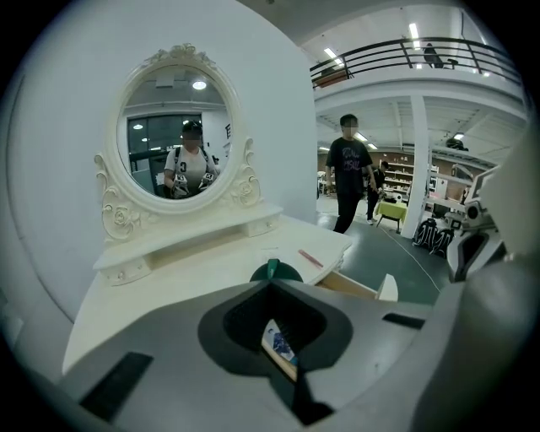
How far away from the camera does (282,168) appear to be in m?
0.698

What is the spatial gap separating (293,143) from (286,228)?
527 mm

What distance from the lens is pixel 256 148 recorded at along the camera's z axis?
0.562 m

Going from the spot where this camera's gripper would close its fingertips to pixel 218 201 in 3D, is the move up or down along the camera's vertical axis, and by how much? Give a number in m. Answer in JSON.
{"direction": "up", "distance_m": 0.120}

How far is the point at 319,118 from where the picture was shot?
294.2cm

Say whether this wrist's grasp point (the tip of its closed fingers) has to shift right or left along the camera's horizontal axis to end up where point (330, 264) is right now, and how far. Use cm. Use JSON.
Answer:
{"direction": "right", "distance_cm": 17.3}

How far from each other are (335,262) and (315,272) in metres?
0.083

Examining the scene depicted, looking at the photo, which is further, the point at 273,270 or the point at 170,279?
the point at 170,279

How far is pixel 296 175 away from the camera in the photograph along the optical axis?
31.12 inches

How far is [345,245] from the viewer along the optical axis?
1.376 ft

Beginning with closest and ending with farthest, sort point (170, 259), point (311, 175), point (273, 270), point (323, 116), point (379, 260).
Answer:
point (273, 270)
point (170, 259)
point (311, 175)
point (379, 260)
point (323, 116)

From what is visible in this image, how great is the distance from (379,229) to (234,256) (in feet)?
9.129

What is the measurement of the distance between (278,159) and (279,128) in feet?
0.589

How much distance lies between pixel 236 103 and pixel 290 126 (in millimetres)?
366

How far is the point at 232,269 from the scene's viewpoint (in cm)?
35.0

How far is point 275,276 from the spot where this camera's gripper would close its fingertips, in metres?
0.015

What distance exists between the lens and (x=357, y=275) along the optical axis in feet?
3.675

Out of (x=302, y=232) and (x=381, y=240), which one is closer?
(x=302, y=232)

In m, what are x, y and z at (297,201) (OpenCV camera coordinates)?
(0.197, -0.108, 0.851)

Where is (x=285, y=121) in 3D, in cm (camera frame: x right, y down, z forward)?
(10.0, -55.9, 63.5)

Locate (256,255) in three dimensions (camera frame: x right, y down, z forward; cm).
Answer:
(-4.1, 12.7, 41.1)

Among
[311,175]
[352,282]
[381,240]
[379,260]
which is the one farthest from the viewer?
[381,240]

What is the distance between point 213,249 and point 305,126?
0.925 meters

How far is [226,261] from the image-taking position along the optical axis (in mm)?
387

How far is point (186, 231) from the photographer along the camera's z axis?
0.394 meters

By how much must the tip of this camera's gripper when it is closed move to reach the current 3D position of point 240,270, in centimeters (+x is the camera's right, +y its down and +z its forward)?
(-8.9, 10.0, 23.6)

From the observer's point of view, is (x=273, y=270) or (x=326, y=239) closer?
(x=273, y=270)
